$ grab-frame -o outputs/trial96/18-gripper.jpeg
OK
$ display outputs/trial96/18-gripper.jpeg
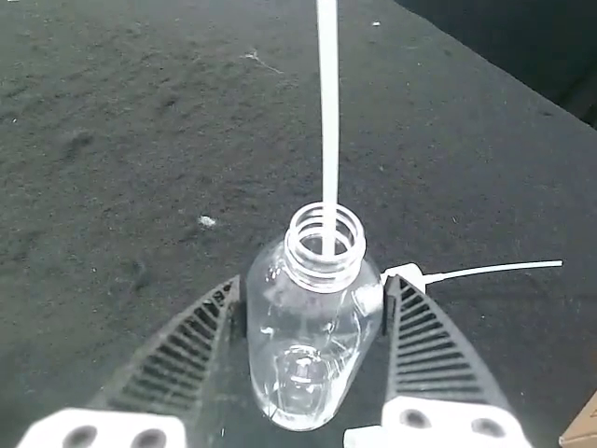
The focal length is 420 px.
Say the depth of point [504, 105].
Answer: 388 mm
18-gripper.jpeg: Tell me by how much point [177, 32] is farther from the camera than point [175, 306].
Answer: 137 mm
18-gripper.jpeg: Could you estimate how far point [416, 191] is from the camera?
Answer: 317 mm
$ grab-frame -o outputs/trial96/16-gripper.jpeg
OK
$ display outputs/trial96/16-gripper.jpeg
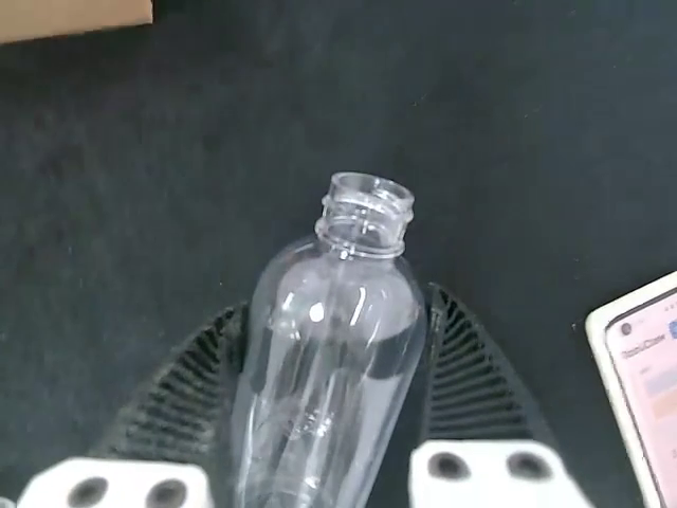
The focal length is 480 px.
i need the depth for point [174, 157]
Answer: 169 mm
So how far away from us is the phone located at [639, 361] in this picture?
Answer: 196 mm
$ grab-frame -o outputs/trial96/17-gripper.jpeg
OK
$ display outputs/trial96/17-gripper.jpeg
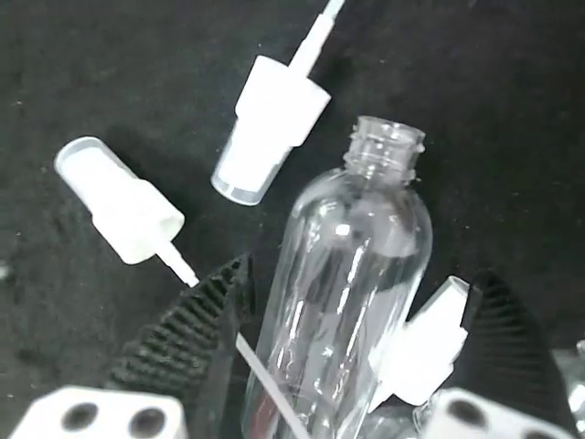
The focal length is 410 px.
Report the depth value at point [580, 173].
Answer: 129 mm
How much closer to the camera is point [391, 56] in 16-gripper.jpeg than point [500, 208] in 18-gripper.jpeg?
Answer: 130 mm
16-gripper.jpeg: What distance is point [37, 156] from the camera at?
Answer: 160 mm
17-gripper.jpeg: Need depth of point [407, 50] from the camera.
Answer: 125 mm
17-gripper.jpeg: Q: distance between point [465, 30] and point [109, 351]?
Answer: 176 mm
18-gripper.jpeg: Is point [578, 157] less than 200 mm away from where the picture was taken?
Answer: No
